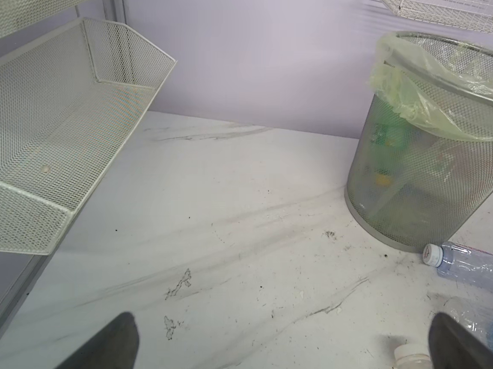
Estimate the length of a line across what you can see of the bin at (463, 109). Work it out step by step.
Actual size ≈ 32.2 cm
Edge pixels: (445, 240), (487, 48)
Size in the image = √((487 - 445)² + (240 - 48)²) = 197 px
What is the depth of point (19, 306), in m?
0.349
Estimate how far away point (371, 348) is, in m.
0.378
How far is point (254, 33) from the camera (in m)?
0.626
